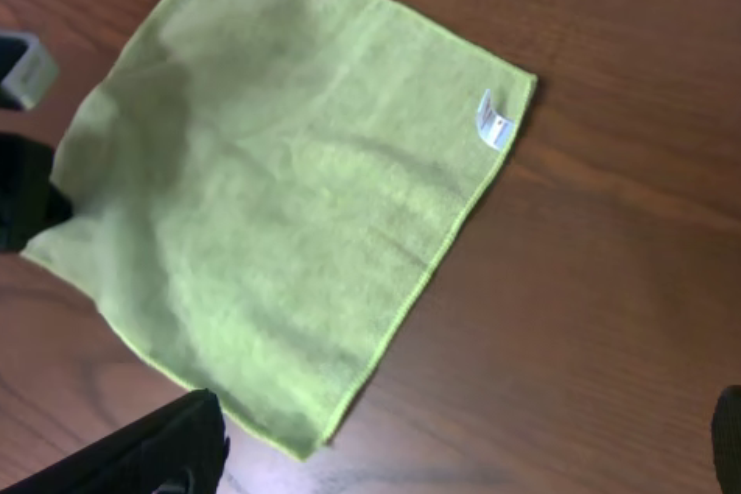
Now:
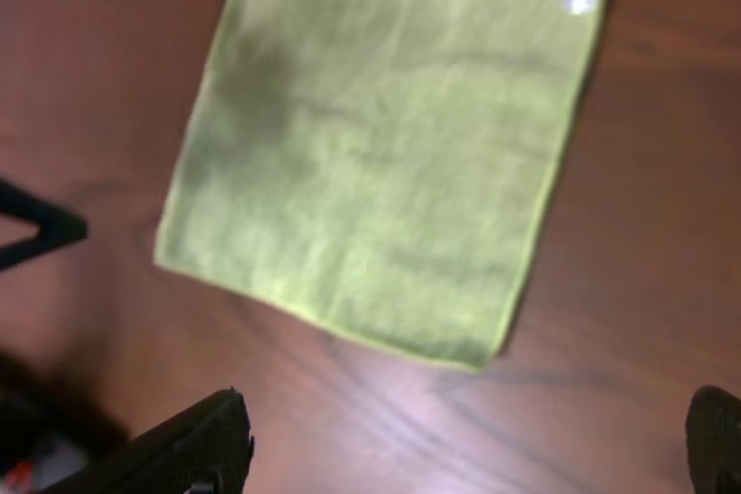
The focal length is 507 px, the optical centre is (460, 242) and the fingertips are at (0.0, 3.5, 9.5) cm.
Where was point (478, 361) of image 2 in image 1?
[307, 446]
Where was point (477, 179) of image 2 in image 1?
[353, 266]
